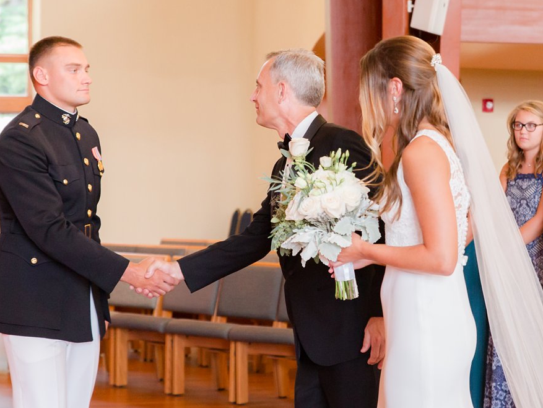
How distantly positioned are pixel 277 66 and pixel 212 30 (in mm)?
11047

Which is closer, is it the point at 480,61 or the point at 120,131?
the point at 480,61

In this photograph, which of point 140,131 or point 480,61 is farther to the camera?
point 140,131

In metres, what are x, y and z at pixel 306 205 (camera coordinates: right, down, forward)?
(0.10, 0.00, 2.72)

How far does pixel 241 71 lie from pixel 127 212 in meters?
2.78

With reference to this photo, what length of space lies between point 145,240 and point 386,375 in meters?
11.1

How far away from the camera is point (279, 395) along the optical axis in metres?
6.74

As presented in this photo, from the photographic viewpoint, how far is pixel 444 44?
6.85 meters

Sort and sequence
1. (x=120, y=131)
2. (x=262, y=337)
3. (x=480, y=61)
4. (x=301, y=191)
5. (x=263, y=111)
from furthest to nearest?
(x=120, y=131), (x=480, y=61), (x=262, y=337), (x=263, y=111), (x=301, y=191)

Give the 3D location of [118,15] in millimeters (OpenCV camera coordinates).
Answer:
(-2275, -2813, 13684)

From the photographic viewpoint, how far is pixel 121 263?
347cm

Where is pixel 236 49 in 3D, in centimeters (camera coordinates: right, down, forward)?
(-55, -238, 1410)

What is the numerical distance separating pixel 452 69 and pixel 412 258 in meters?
4.14

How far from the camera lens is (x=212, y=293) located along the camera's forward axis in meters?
7.11

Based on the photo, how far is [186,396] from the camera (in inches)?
267

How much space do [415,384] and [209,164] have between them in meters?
11.4

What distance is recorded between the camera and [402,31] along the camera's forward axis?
6.58m

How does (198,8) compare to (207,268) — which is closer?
(207,268)

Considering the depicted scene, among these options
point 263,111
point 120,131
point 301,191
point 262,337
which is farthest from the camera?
point 120,131

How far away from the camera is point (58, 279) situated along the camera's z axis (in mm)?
3437

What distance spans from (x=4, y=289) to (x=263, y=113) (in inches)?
44.5

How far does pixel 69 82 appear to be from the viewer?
3470mm

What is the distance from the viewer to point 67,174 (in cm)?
347
